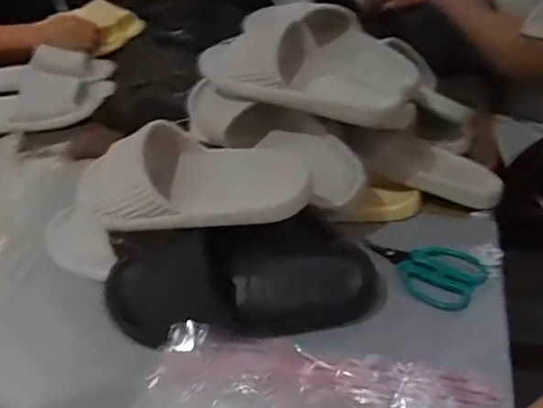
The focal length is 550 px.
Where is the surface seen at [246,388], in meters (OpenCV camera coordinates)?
(-0.022, 0.164, 0.491)

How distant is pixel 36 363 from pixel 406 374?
37.2cm

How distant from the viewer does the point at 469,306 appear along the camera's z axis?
57.6 cm

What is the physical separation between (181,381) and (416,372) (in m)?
0.213

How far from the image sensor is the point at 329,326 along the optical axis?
22.40 inches

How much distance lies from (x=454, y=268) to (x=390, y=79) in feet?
0.948

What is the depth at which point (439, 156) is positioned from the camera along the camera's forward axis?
757 mm

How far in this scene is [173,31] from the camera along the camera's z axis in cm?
128.1

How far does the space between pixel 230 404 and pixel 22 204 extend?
1.292 ft

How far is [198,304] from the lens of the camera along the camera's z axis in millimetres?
551

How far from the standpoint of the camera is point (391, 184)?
2.316 ft

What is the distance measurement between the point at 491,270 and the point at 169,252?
35.1cm

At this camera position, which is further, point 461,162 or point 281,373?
point 461,162

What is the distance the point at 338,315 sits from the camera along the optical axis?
567 millimetres

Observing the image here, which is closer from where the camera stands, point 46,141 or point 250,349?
point 250,349

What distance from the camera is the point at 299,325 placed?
0.562 m

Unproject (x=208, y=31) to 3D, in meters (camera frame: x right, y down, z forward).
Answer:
(-0.140, -0.381, 1.226)

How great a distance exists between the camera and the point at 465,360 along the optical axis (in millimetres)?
537

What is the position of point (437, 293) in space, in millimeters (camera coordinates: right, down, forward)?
(179, 97, 593)

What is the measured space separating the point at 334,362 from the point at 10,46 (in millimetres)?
1059

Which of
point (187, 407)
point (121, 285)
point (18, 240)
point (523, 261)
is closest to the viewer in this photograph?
point (187, 407)

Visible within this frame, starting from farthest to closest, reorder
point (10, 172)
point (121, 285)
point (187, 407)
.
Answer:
point (10, 172) > point (121, 285) > point (187, 407)

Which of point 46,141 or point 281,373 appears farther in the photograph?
point 46,141
